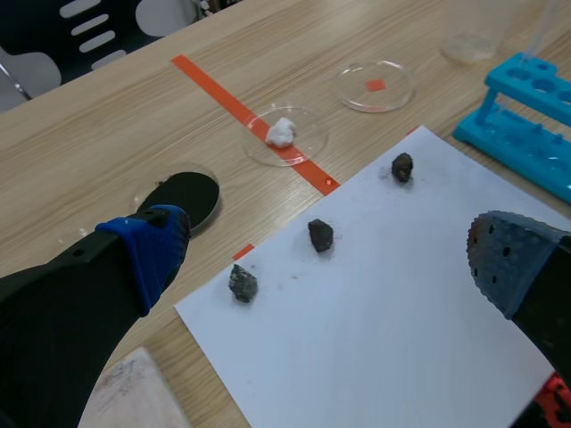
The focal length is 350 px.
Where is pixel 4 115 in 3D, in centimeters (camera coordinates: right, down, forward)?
(-36.5, -13.5, 44.5)

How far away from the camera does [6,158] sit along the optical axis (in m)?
0.399

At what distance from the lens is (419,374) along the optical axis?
0.237 metres

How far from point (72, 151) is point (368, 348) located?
377mm

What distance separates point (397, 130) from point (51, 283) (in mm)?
359

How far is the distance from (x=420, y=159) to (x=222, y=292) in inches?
8.87

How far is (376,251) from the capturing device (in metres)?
0.291

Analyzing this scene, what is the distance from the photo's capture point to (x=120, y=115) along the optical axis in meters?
0.424

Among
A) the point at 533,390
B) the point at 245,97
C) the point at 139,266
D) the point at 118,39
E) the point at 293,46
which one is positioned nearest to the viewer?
the point at 139,266

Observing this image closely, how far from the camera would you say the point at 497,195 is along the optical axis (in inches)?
12.23

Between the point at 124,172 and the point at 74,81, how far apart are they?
0.211m

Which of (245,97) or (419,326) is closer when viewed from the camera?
(419,326)

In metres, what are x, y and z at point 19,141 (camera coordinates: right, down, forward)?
(-0.322, -0.095, 0.414)

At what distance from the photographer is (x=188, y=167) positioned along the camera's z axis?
365mm

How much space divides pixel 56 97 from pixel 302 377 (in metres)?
0.467

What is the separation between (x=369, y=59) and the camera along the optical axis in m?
0.443

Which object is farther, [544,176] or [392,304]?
[544,176]

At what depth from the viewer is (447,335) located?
250 millimetres

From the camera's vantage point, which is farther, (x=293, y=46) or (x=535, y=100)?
(x=293, y=46)

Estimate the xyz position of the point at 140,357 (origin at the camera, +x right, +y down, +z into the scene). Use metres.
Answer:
(-0.105, 0.097, 0.246)

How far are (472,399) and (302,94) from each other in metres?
0.344

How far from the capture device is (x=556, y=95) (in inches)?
10.74

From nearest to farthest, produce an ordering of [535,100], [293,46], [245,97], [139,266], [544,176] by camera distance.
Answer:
[139,266] → [535,100] → [544,176] → [245,97] → [293,46]
